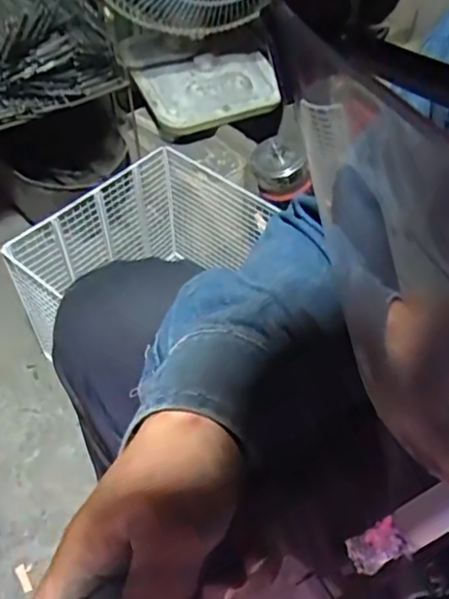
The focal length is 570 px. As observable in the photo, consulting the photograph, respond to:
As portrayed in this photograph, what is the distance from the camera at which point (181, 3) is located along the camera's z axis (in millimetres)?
835

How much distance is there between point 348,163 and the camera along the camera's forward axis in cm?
83.4

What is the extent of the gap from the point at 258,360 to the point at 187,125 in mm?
753

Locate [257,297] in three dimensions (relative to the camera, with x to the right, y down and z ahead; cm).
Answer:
(1.9, -0.1, 33.1)

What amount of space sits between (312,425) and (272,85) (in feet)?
2.641

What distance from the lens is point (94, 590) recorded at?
23.9 cm

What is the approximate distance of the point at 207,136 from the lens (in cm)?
101.0

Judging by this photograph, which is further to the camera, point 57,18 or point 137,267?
point 57,18

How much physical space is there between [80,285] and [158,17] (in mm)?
592

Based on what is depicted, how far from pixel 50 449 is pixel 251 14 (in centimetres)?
73.4

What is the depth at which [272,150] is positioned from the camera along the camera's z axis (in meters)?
0.808

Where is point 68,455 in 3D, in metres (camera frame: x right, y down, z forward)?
(-0.227, 0.227, 0.843)

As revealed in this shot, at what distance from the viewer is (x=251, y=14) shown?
0.901 metres

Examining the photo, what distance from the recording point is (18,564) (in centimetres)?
74.7

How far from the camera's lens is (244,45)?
3.299 feet

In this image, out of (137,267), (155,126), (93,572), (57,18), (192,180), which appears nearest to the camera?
(93,572)

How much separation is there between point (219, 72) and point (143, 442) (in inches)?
33.28

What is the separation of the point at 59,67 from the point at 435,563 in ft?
2.721

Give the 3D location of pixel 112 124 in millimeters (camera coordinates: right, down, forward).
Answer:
(-200, -313, 1023)

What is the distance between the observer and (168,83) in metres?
0.984

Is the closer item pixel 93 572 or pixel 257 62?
pixel 93 572

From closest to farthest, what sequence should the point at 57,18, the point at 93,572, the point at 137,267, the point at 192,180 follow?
the point at 93,572, the point at 137,267, the point at 57,18, the point at 192,180
